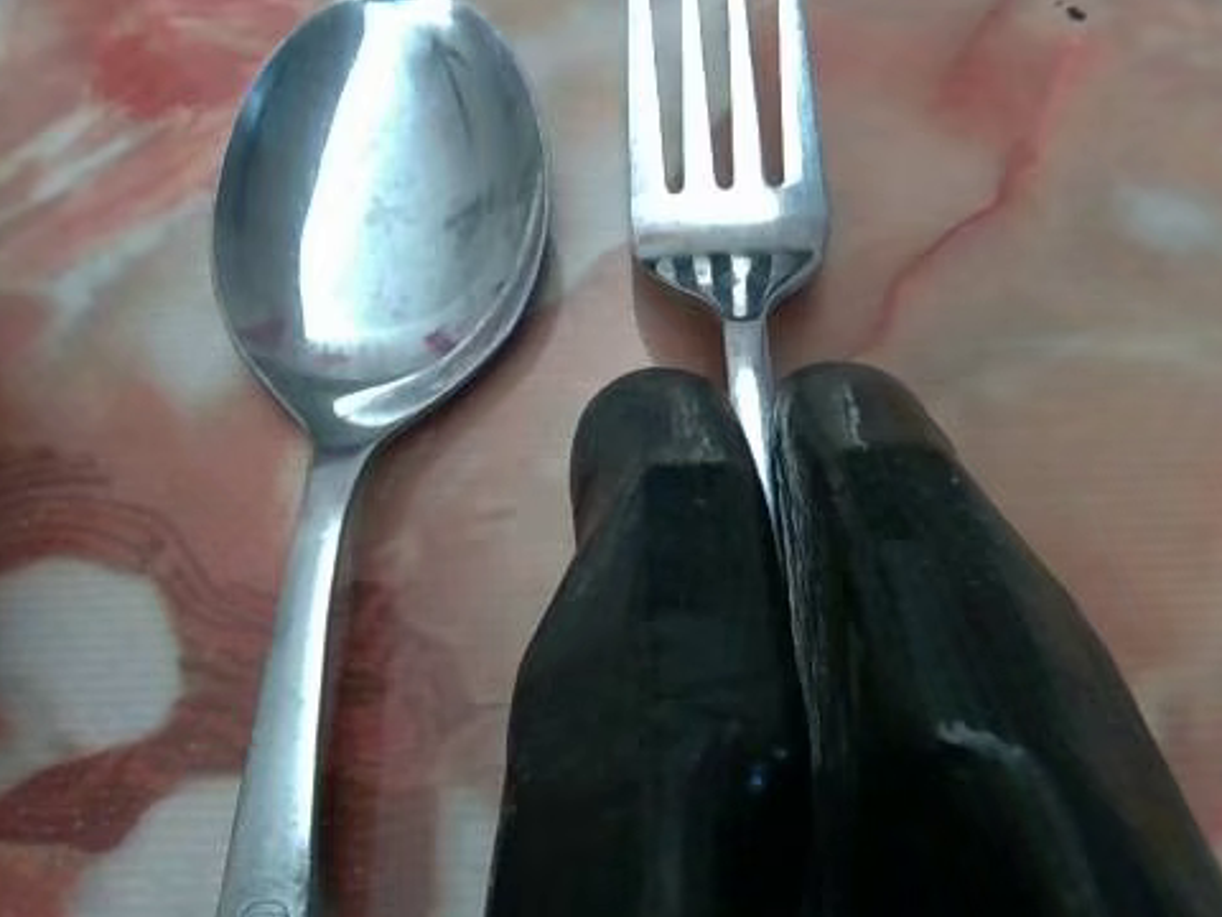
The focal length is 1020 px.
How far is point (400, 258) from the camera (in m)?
0.114
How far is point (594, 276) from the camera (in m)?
0.130
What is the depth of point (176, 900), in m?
0.095
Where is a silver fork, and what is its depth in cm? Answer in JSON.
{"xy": [737, 245], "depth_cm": 13.2}
